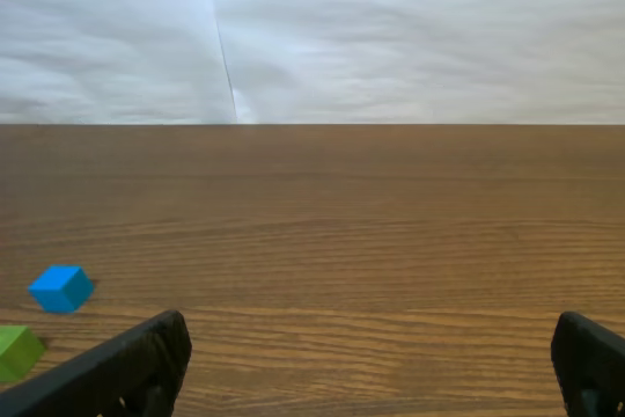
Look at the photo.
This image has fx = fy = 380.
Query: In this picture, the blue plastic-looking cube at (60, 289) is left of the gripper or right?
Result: I'd say left.
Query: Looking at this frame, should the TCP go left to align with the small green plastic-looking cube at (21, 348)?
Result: yes
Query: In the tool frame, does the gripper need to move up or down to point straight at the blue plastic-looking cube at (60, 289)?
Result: In the gripper's own frame, the vertical direction toward the blue plastic-looking cube at (60, 289) is down.
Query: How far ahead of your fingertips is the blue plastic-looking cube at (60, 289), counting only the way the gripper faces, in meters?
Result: Something like 0.153 meters.
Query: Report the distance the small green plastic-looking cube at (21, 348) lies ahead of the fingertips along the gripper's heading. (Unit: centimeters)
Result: The small green plastic-looking cube at (21, 348) is 10.4 centimeters ahead.
